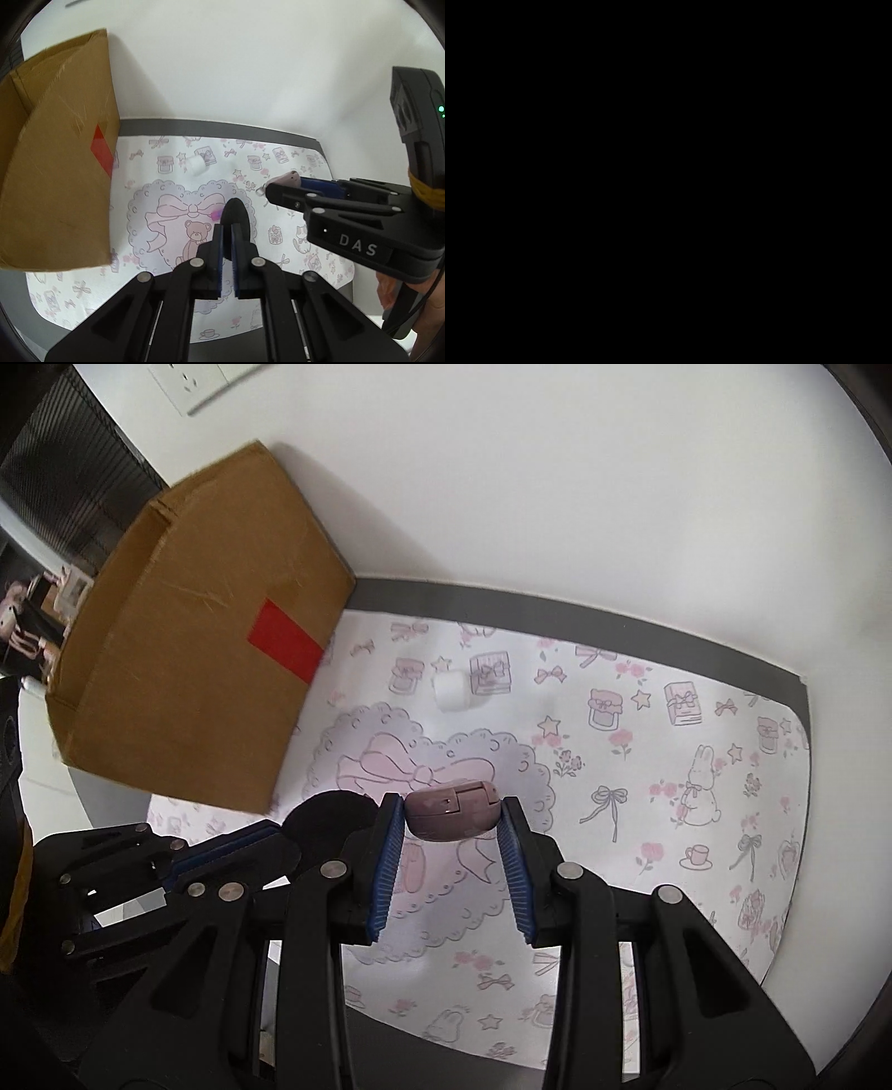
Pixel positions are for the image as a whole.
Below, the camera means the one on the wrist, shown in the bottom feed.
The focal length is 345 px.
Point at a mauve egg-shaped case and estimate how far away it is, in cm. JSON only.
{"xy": [450, 814], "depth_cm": 10.9}
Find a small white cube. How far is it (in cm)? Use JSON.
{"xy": [453, 691], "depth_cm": 28.1}
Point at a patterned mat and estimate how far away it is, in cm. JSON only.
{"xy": [697, 710], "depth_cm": 25.9}
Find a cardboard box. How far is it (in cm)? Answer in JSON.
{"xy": [191, 676], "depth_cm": 20.5}
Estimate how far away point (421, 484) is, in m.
0.237
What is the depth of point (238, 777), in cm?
27.3
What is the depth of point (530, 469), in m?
0.194
